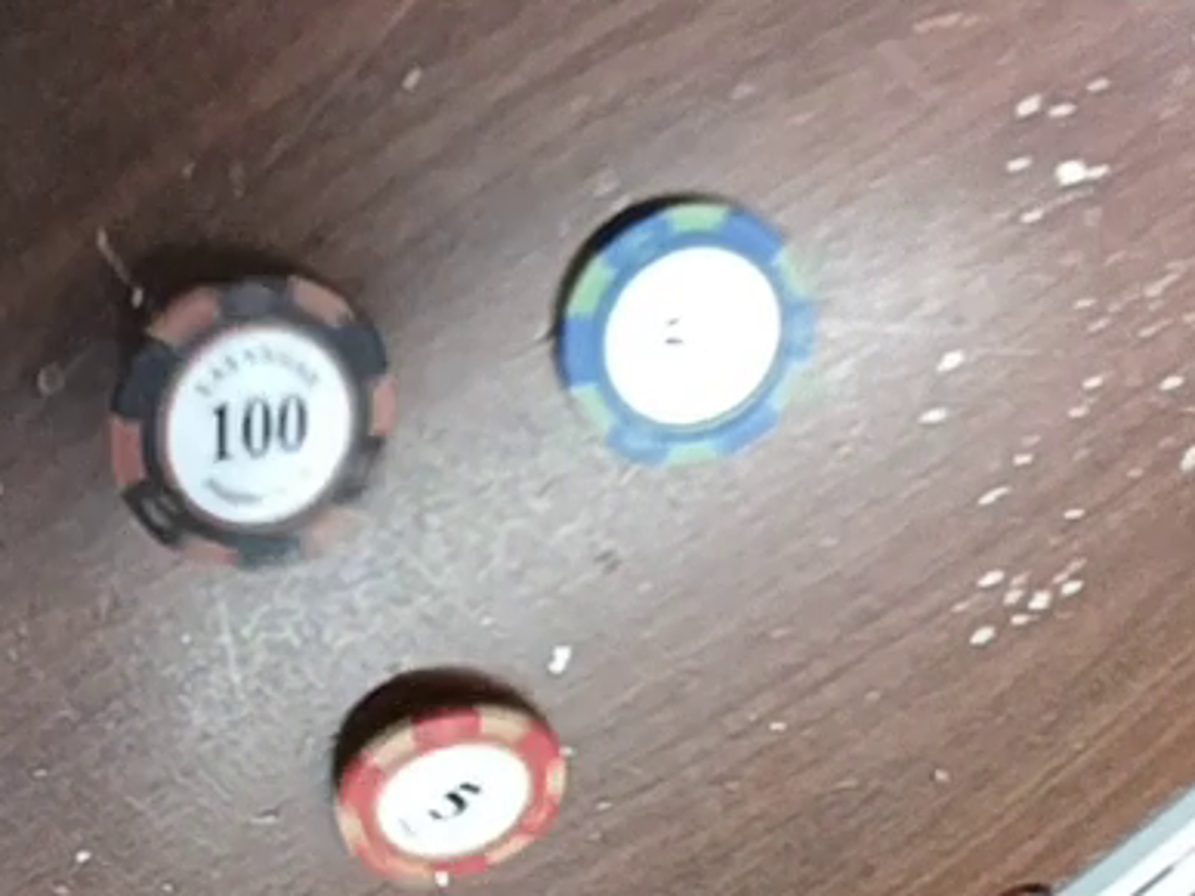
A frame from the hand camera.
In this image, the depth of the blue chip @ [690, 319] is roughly 14.9 centimetres.
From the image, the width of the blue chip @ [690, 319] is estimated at 3.8 centimetres.
